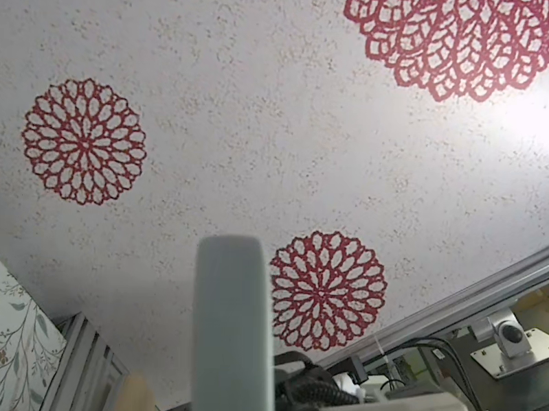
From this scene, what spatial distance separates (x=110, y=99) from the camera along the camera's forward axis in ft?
1.979

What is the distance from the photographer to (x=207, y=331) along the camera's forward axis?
6.4 cm

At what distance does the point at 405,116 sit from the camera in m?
0.680

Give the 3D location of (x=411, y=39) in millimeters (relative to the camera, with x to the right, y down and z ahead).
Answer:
(183, -214, 640)

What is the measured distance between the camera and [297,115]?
2.142ft

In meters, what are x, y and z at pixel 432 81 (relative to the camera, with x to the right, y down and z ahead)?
(0.218, -0.165, 0.667)

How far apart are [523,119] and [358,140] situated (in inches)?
9.69

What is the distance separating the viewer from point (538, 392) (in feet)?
2.175

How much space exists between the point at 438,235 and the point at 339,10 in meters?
0.361

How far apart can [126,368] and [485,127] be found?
0.659 m

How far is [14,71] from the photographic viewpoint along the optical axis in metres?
0.574

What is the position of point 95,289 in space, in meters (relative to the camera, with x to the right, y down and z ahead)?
(-0.278, 0.119, 0.695)

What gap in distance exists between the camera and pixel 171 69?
1.972 feet

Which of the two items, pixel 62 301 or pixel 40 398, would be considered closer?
pixel 40 398

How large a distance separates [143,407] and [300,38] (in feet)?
1.813

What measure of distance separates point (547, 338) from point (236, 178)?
0.530 meters

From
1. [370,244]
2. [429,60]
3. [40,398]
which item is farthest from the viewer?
[370,244]

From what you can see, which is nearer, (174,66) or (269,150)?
(174,66)

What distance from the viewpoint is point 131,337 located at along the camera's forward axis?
2.398 ft

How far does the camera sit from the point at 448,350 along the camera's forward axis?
762 millimetres

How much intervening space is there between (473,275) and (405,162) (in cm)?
22.6

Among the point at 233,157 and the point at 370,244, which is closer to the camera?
the point at 233,157

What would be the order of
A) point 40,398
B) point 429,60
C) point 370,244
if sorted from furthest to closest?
point 370,244, point 429,60, point 40,398
